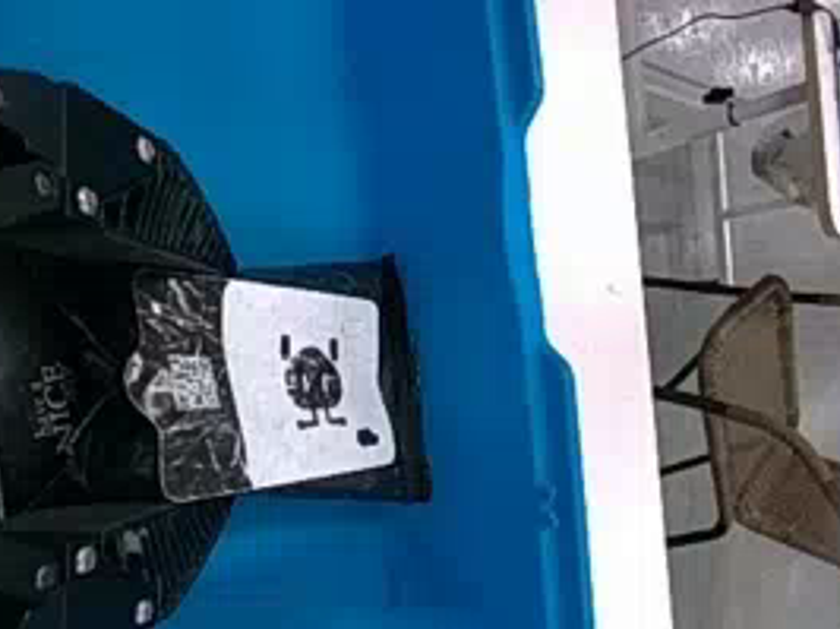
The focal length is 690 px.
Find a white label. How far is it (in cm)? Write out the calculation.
Position in the image: (298, 333)
Edge pixels: (296, 290), (319, 475)
Span in the image = √((319 − 296)² + (475 − 290)²) = 186 px
True span ≈ 5.7 cm
Depth = focal length × true span / span in the image = 690 × 5.7 / 186 = 21.1 cm
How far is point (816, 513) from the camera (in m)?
1.288
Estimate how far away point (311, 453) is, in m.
0.207
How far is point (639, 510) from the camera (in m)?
0.406
